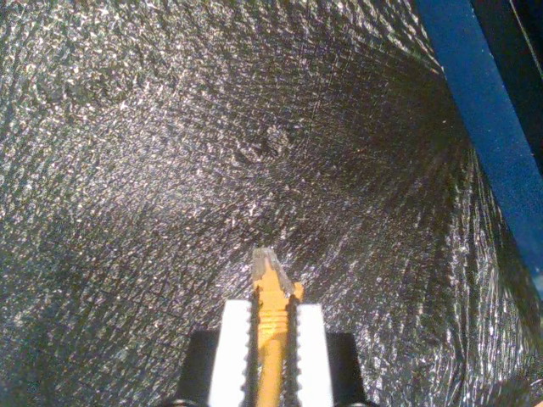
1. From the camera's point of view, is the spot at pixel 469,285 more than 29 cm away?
Yes
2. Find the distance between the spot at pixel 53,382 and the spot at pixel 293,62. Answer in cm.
26.6
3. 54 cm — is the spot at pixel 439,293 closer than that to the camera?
Yes
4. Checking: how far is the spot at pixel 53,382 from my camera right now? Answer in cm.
31.3
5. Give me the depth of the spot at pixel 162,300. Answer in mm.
335
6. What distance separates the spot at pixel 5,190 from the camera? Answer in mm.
327
